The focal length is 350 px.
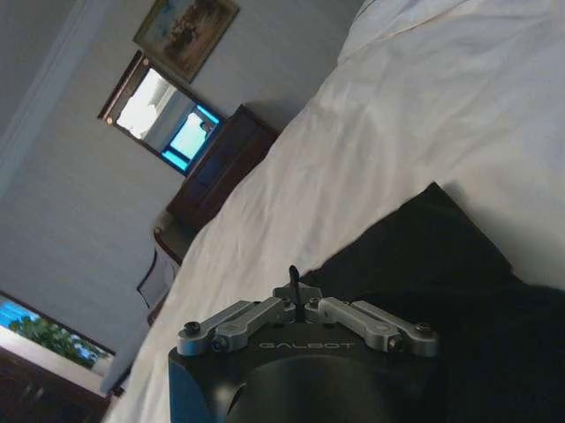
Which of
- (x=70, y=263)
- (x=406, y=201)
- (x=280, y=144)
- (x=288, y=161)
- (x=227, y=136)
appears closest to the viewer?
(x=406, y=201)

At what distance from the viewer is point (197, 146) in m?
3.294

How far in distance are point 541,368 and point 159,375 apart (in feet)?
2.183

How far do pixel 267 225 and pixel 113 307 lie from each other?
12.202ft

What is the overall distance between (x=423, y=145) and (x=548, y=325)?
9.76 inches

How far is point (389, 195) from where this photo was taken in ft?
1.213

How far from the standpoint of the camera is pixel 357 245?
0.345 metres

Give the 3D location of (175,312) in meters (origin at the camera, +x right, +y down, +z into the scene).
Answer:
(-0.285, 0.272, 0.957)

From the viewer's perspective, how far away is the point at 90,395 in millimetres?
4101

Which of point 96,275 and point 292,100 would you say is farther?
point 96,275

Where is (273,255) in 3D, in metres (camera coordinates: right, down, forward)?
(-0.007, 0.063, 0.542)

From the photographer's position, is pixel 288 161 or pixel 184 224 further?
pixel 184 224

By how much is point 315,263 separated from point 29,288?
4.303 metres

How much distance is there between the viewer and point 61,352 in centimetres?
451.6

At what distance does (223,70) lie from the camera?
3122 mm

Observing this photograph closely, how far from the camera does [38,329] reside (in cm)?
451.5

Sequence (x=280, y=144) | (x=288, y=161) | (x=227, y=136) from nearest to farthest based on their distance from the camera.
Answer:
(x=288, y=161) < (x=280, y=144) < (x=227, y=136)

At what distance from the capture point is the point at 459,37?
0.469 metres

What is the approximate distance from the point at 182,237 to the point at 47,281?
175.7 centimetres

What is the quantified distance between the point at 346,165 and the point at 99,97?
3.287m

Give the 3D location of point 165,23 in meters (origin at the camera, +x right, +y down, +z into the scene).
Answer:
(-0.975, -1.672, 2.972)

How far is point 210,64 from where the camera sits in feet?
10.176
